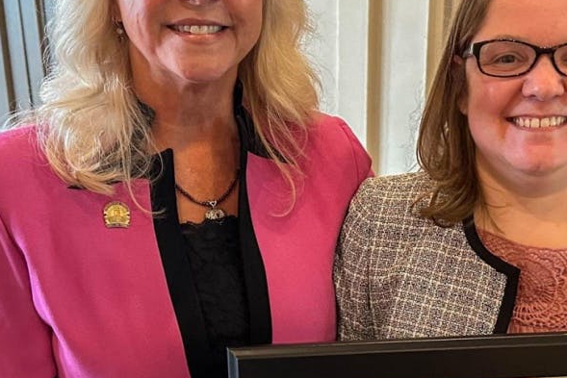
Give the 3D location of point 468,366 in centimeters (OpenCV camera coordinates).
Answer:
(21, 20, 88)

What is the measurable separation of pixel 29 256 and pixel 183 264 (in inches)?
7.7

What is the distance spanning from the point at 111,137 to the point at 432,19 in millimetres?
1710

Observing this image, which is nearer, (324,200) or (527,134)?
(527,134)

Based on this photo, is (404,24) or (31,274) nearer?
(31,274)

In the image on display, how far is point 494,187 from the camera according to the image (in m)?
1.09

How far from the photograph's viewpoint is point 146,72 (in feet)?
3.97

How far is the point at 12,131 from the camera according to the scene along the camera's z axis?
1.18 m

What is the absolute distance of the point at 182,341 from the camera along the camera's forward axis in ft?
3.56

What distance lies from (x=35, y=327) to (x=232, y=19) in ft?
1.62

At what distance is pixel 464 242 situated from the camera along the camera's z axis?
105cm

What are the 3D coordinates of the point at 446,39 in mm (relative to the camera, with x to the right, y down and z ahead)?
(221, -201, 1094)

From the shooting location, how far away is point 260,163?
1201 millimetres

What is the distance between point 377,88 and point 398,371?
77.7 inches

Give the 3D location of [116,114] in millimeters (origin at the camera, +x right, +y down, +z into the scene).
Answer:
(-228, -101, 1149)

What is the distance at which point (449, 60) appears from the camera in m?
1.09

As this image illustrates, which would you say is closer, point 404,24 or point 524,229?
point 524,229

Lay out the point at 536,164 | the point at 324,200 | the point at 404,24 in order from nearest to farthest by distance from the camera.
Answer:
the point at 536,164, the point at 324,200, the point at 404,24

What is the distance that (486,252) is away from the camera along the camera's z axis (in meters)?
1.03

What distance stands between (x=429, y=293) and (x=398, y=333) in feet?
0.23

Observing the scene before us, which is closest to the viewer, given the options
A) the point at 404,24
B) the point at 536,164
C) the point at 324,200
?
the point at 536,164

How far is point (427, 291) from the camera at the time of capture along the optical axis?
1.05 m

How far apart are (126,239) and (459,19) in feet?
1.74
